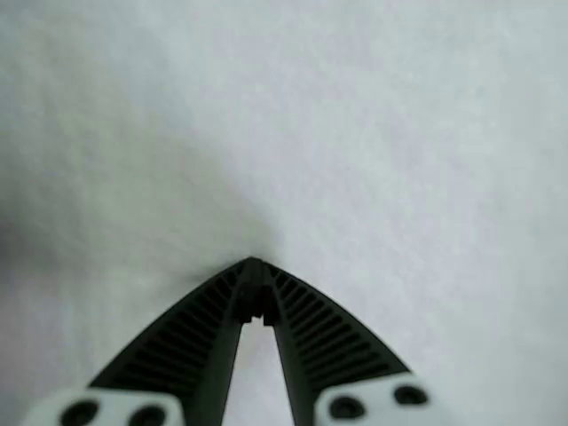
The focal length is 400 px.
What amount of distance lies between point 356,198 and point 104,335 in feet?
0.295

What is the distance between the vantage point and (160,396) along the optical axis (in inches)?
2.79

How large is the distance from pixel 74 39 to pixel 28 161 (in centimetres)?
3.6

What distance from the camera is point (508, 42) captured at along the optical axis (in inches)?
3.99

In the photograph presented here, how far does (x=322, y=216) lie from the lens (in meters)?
0.116

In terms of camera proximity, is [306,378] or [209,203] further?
[209,203]

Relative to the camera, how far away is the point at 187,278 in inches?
4.80

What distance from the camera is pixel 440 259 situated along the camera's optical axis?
0.121 m

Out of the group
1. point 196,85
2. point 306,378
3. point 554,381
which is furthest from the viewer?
point 554,381

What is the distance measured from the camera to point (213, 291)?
10.8 cm

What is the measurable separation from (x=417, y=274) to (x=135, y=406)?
3.41 inches

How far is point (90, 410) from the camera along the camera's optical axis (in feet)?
0.225

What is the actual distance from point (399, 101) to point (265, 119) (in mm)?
36

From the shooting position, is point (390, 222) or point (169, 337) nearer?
point (169, 337)

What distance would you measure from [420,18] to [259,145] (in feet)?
0.167

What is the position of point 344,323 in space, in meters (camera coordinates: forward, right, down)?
(0.095, 0.014, 0.026)

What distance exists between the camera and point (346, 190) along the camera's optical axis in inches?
4.48

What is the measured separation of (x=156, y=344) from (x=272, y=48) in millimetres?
76

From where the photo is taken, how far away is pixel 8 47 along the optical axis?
10.1cm

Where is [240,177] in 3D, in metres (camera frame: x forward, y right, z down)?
(0.112, -0.012, -0.010)

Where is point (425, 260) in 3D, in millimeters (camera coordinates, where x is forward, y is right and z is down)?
(121, 43, 14)

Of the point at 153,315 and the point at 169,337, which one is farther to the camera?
the point at 153,315

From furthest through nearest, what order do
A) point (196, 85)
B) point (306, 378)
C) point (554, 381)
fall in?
point (554, 381) > point (196, 85) > point (306, 378)
